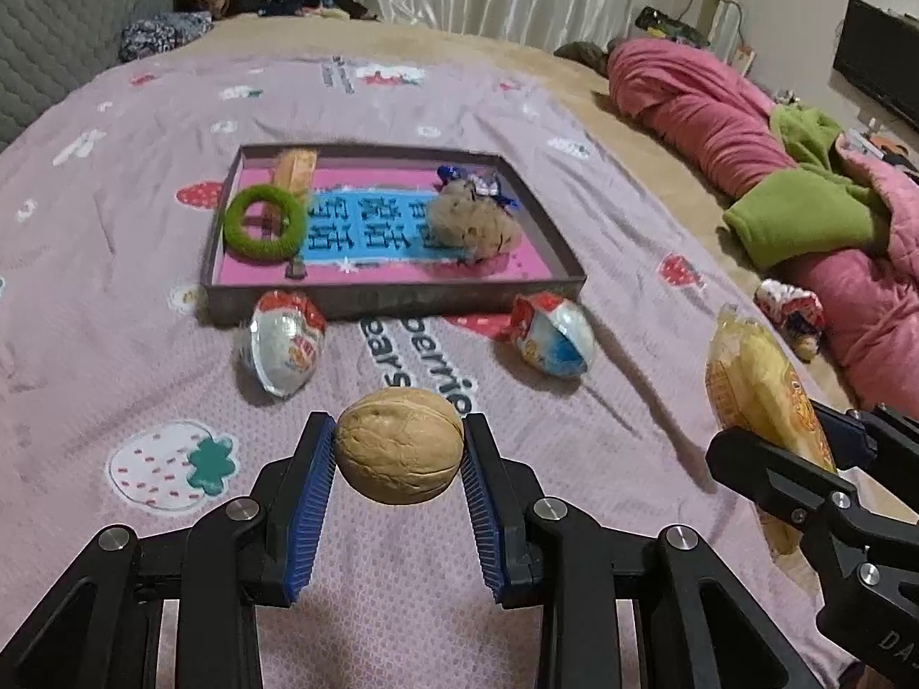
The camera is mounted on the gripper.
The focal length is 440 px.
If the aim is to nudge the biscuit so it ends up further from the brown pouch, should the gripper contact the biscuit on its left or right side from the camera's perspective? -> right
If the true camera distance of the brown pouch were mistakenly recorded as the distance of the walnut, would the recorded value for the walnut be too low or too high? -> too high
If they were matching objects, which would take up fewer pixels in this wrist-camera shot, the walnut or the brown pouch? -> the brown pouch
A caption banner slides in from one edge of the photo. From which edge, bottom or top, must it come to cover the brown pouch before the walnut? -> top
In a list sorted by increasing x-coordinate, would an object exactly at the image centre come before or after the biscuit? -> after
